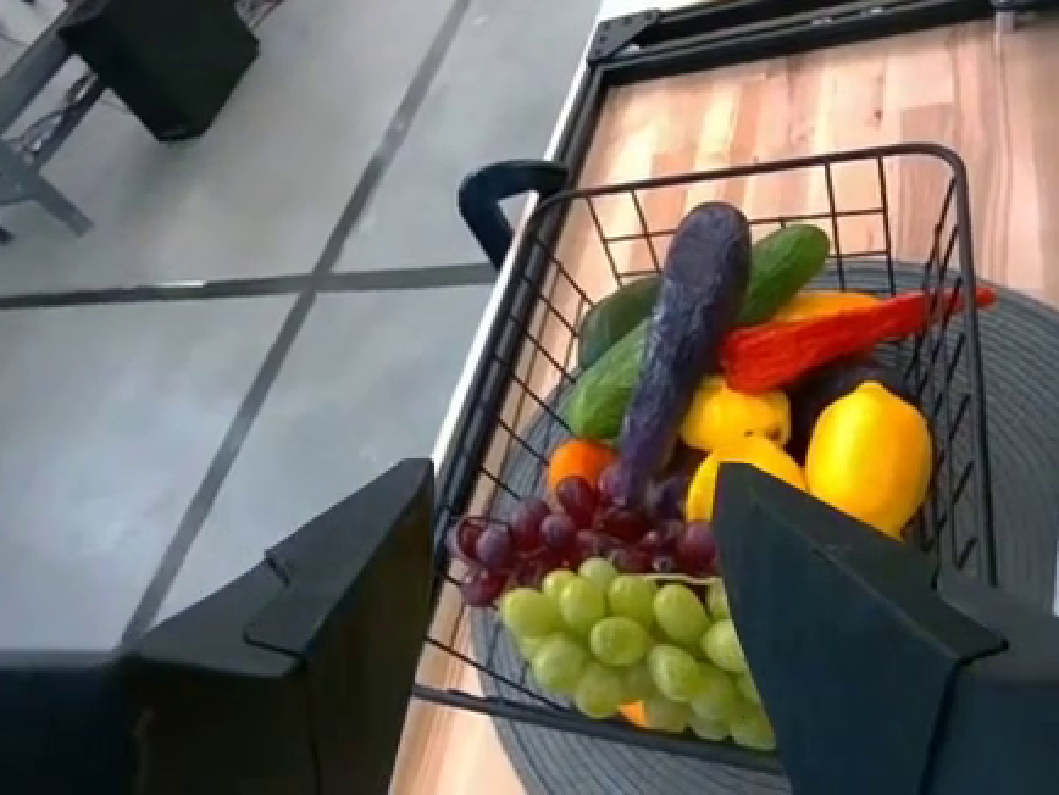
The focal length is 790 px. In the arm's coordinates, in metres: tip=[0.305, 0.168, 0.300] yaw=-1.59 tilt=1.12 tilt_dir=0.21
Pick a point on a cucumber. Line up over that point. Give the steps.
Cucumber: at (769, 281)
Spot straight below the gripper: below the picture
Gap right in the picture ≈ 0.030 m
Gap up in the picture ≈ 0.236 m
Picture right, in the arm's axes = (cos(yaw), sin(yaw)) = (cos(-1.59), sin(-1.59)) = (-0.019, -1.000)
Picture up, in the arm's axes = (-sin(yaw), cos(yaw)) = (1.000, -0.019)
Move = gap right × picture right + gap up × picture up = 0.030 × (-0.019, -1.000) + 0.236 × (1.000, -0.019) = (0.235, -0.034) m
Goal = tip + move = (0.305, 0.168) + (0.235, -0.034) = (0.540, 0.134) m
Distance to move = √(0.235² + (-0.034)²) = 0.237 m
Lined up already (within 0.02 m)? 0.237 ≥ 0.02, so no
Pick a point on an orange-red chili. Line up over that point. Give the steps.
Orange-red chili: at (830, 340)
Spot straight below the gripper: below the picture
Gap right in the picture ≈ 0.049 m
Gap up in the picture ≈ 0.199 m
Picture right, in the arm's axes = (cos(yaw), sin(yaw)) = (cos(-1.59), sin(-1.59)) = (-0.019, -1.000)
Picture up, in the arm's axes = (-sin(yaw), cos(yaw)) = (1.000, -0.019)
Move = gap right × picture right + gap up × picture up = 0.049 × (-0.019, -1.000) + 0.199 × (1.000, -0.019) = (0.198, -0.053) m
Goal = tip + move = (0.305, 0.168) + (0.198, -0.053) = (0.503, 0.115) m
Distance to move = √(0.198² + (-0.053)²) = 0.205 m
Lined up already (within 0.02 m)? 0.205 ≥ 0.02, so no
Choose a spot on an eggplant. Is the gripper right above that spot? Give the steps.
Eggplant: at (689, 332)
Spot straight below the gripper: below the picture
Gap right in the picture ≈ -0.010 m
Gap up in the picture ≈ 0.194 m
Picture right, in the arm's axes = (cos(yaw), sin(yaw)) = (cos(-1.59), sin(-1.59)) = (-0.019, -1.000)
Picture up, in the arm's axes = (-sin(yaw), cos(yaw)) = (1.000, -0.019)
Move = gap right × picture right + gap up × picture up = -0.010 × (-0.019, -1.000) + 0.194 × (1.000, -0.019) = (0.194, 0.006) m
Goal = tip + move = (0.305, 0.168) + (0.194, 0.006) = (0.499, 0.174) m
Distance to move = √(0.194² + 0.006²) = 0.194 m
Lined up (within 0.02 m)? 0.194 ≥ 0.02, so no
